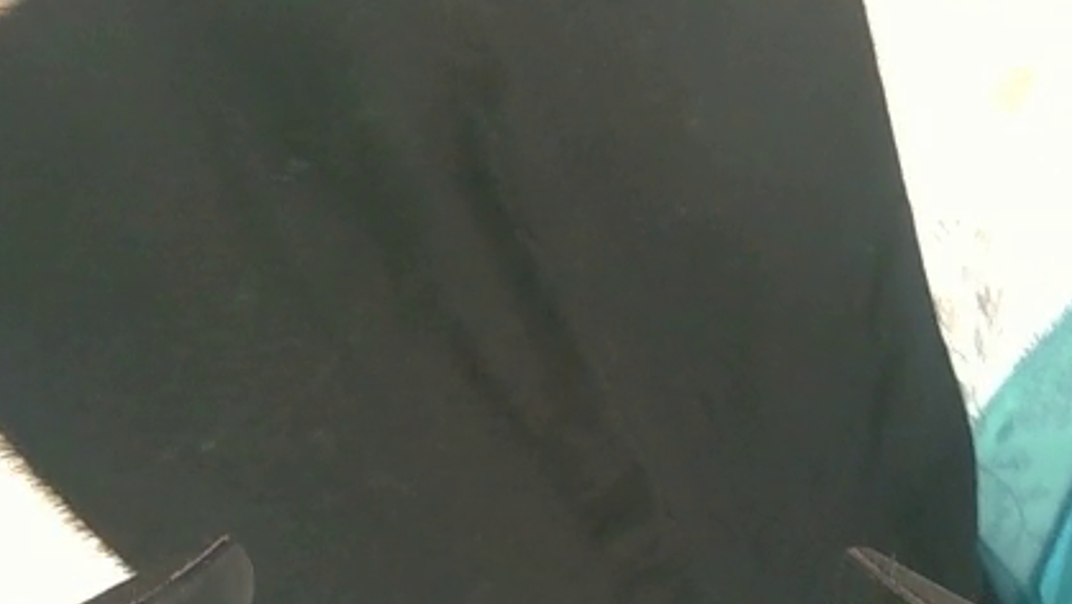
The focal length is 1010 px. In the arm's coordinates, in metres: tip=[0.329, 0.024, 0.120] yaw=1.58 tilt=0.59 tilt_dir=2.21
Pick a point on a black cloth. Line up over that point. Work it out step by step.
Black cloth: at (418, 218)
Spot straight below the gripper: (314, 305)
Error right in the image ≈ 0.025 m
Error up in the image ≈ 0.018 m
Image right, in the arm's axes = (cos(yaw), sin(yaw)) = (cos(1.58), sin(1.58)) = (-0.009, 1.000)
Image up, in the arm's axes = (-sin(yaw), cos(yaw)) = (-1.000, -0.009)
Move = error right × image right + error up × image up = 0.025 × (-0.009, 1.000) + 0.018 × (-1.000, -0.009) = (-0.018, 0.025) m
Target = tip + move = (0.329, 0.024) + (-0.018, 0.025) = (0.311, 0.049) m
Length of the move = √((-0.018)² + 0.025²) = 0.031 m
Lined up before moving (within 0.02 m)? 0.031 ≥ 0.02, so no
